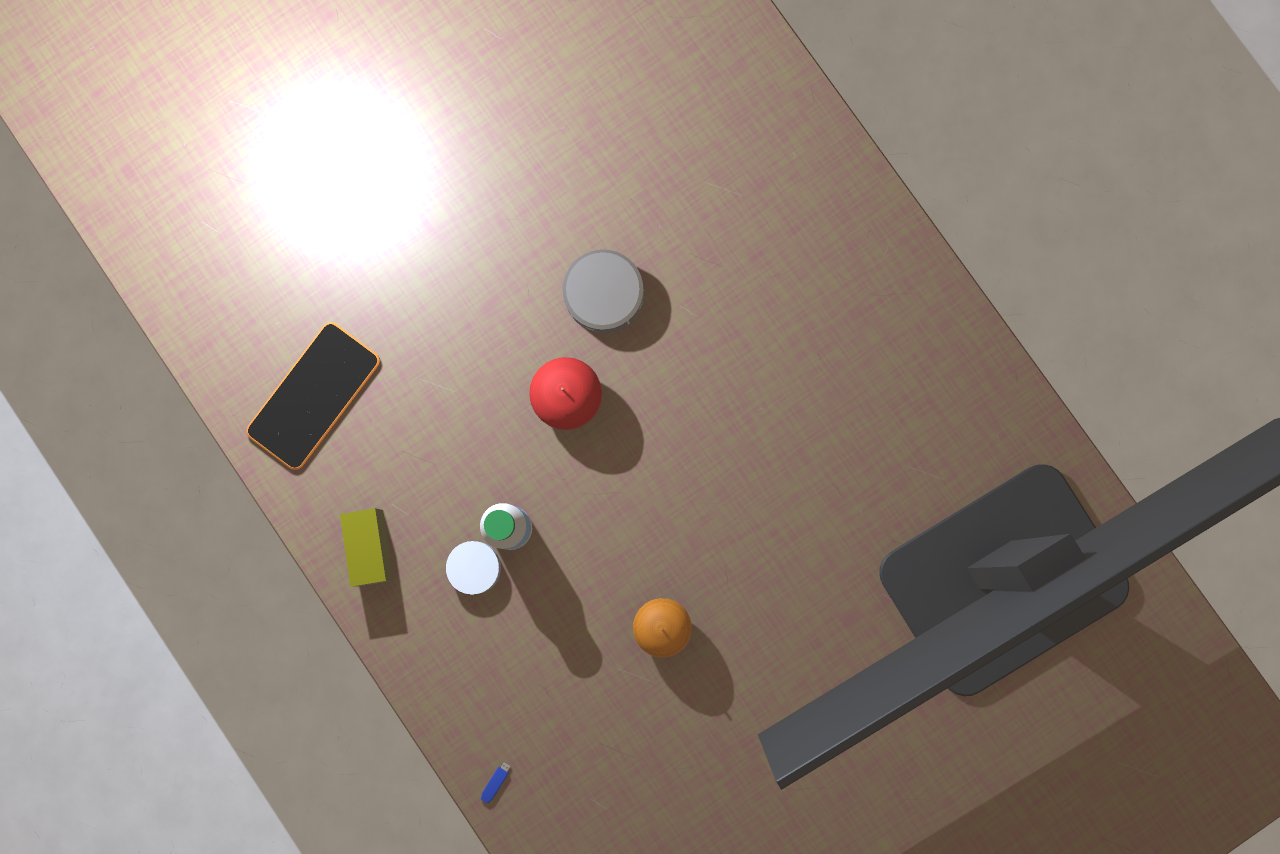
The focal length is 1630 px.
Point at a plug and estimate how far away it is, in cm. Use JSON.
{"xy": [495, 783], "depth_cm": 169.7}
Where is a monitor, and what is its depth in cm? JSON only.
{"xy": [1021, 593], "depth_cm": 146.7}
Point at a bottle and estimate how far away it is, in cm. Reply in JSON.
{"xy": [506, 526], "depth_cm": 162.2}
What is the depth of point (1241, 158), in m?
2.412
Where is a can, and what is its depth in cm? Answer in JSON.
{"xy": [603, 291], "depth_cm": 171.1}
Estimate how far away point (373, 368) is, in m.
1.739
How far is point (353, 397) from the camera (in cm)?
173.8
